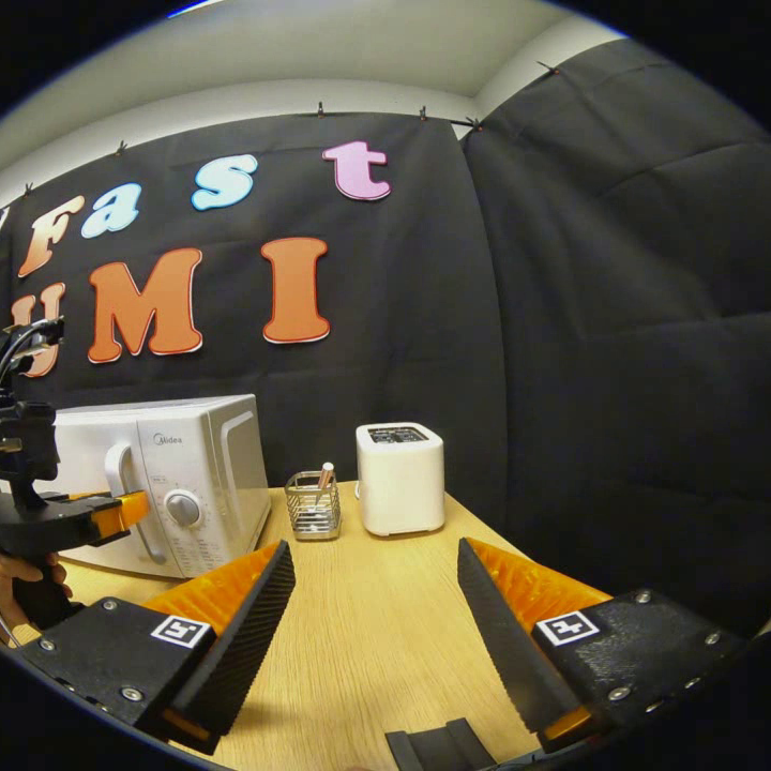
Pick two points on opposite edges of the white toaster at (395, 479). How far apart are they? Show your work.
Actual size ≈ 11.7 cm
Edge pixels: (358, 480), (444, 478)
Size in pixels = sqrt((444 - 358)^2 + (480 - 478)^2) = 86 px
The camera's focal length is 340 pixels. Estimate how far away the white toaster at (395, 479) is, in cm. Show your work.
Distance from the camera = focal length * actual size / size in pixels = 340 * 11.7 / 86 = 46.3 cm
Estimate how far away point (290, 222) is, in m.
0.74
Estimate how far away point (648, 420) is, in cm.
48.6
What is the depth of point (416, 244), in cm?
79.3
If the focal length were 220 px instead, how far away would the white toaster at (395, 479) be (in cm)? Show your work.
Distance from the camera = focal length * actual size / size in pixels = 220 * 11.7 / 86 = 29.9 cm
